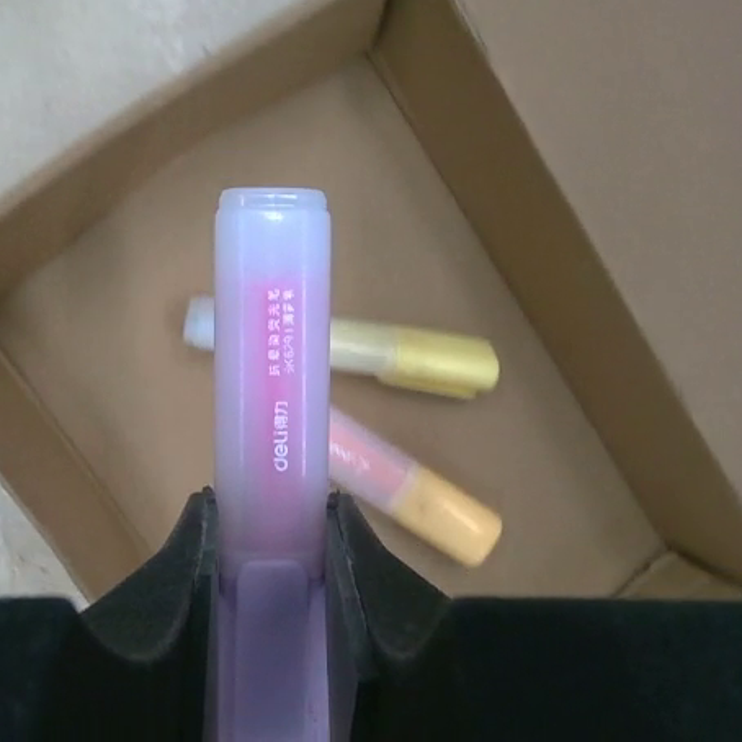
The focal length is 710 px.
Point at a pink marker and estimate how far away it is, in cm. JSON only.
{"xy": [272, 219], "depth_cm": 13.4}
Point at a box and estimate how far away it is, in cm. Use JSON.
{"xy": [484, 95], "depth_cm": 22.9}
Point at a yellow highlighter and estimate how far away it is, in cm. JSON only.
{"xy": [430, 362], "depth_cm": 26.2}
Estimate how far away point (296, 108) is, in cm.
26.9
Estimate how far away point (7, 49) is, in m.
0.257
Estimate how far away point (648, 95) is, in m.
0.234
